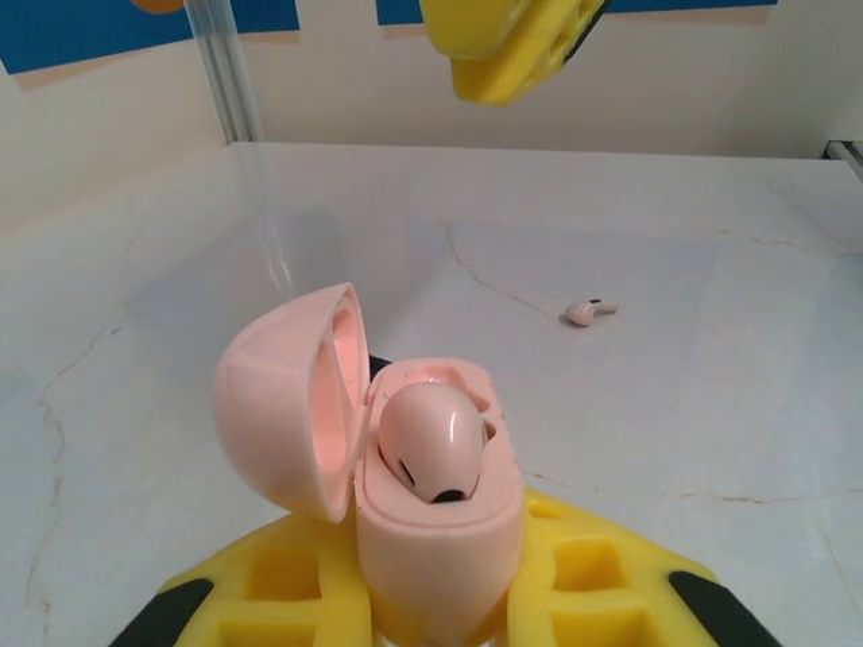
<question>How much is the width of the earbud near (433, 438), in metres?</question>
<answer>0.013</answer>
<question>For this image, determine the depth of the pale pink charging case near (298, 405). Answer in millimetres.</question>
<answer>57</answer>
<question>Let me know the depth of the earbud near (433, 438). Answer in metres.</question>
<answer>0.061</answer>
